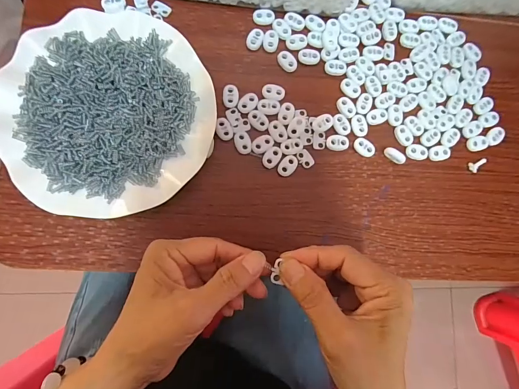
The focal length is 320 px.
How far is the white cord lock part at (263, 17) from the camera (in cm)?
32.9
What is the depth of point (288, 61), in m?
0.324
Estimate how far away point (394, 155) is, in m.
0.320
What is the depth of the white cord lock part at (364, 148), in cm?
32.5
